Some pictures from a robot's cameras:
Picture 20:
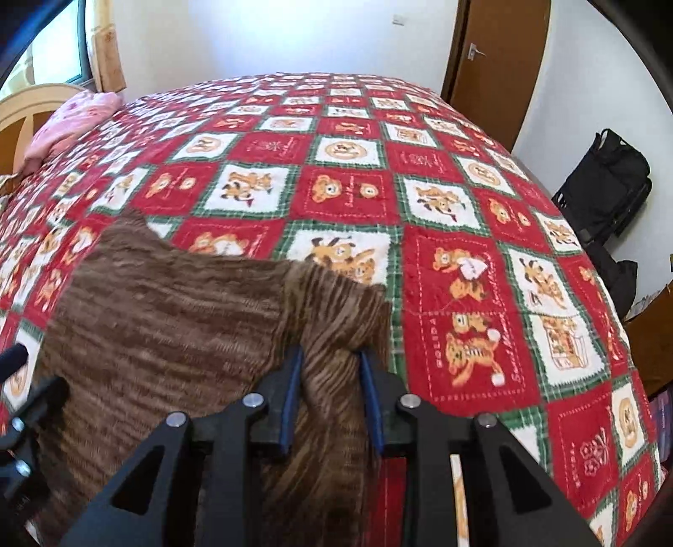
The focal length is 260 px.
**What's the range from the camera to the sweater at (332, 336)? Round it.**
0.11 m

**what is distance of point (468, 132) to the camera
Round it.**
0.36 m

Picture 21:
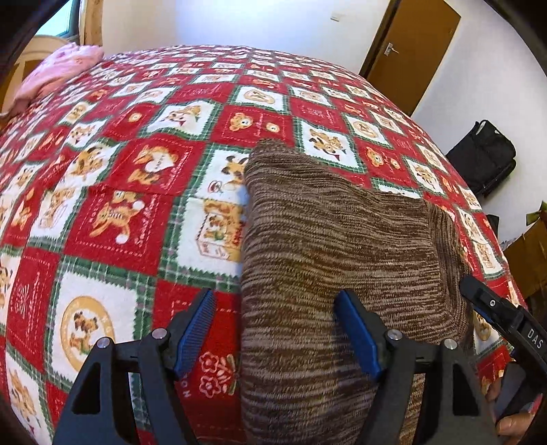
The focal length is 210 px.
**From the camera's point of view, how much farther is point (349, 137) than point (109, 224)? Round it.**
0.13 m

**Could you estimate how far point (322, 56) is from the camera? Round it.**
1.09 m

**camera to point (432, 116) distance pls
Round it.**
1.45 m

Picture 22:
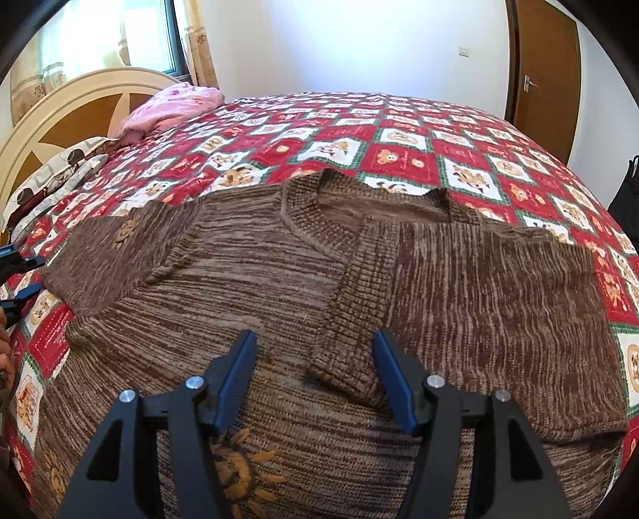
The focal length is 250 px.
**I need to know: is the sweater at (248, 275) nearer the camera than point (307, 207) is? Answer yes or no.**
yes

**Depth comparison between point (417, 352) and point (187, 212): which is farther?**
point (187, 212)

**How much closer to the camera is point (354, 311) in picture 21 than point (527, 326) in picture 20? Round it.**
0.05 m

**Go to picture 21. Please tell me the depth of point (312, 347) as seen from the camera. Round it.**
0.08 m

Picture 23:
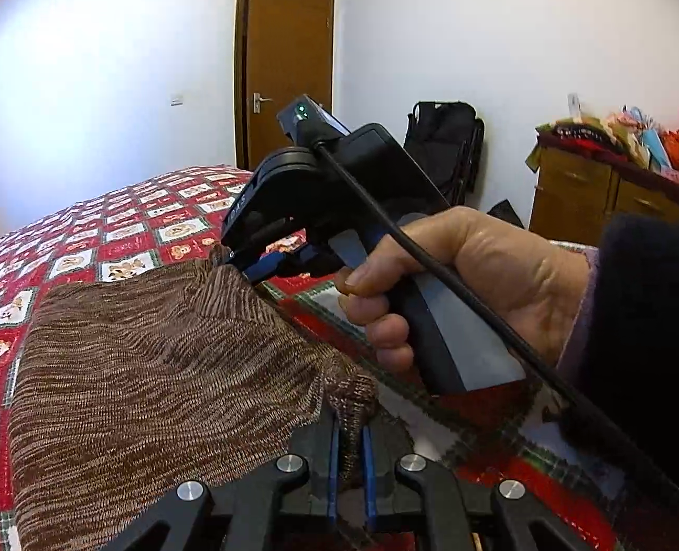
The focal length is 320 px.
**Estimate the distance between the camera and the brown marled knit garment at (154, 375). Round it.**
0.15 m

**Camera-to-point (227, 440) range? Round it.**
0.12 m

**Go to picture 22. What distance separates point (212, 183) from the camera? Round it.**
0.22 m

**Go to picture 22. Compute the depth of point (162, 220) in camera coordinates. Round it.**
0.18 m

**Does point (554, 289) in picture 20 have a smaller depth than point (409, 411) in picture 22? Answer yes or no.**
no

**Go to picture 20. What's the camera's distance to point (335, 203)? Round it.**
0.20 m

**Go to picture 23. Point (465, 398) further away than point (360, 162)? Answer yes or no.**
yes

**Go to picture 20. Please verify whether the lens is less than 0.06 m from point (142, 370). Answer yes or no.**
no

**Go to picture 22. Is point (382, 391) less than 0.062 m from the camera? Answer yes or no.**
no

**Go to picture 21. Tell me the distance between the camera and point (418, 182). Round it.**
0.22 m

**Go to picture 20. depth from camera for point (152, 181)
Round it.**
0.21 m

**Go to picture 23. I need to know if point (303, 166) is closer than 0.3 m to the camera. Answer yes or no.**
yes

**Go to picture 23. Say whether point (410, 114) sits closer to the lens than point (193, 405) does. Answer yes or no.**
no

